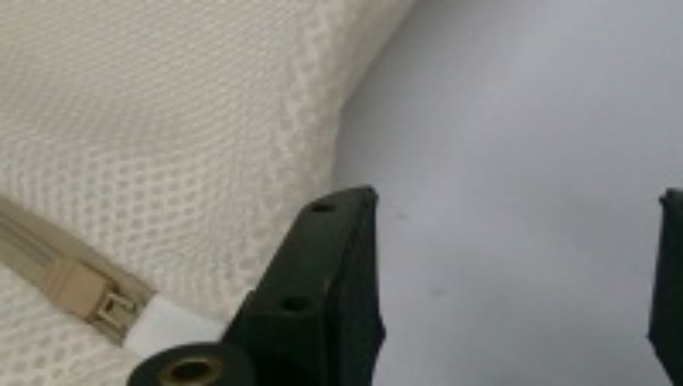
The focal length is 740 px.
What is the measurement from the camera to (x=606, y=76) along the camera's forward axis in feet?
0.55

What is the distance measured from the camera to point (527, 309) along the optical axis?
143mm

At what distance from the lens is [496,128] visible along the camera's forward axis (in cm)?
16.8

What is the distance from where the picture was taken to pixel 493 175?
0.16 m

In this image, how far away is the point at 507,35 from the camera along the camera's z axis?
18.2 cm

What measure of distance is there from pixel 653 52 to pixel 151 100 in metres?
0.12

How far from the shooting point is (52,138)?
0.20 meters

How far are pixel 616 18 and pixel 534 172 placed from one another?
4.8 cm

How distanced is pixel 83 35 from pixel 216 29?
0.04m

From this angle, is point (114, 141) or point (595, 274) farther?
point (114, 141)

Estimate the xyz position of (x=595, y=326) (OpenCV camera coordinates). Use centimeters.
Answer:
(4.9, 2.6, 13.6)

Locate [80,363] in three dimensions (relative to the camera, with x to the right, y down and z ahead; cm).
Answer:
(-5.4, 3.6, 16.4)

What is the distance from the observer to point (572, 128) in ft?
0.53

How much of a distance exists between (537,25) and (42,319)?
13.5 centimetres

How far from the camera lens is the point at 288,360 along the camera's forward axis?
0.07 metres

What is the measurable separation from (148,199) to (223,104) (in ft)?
0.10

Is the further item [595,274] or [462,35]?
[462,35]

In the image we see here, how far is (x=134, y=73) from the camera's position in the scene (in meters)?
0.20

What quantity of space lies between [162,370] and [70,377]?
10.0 centimetres

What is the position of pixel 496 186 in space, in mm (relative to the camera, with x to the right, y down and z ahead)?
(34, -1, 160)
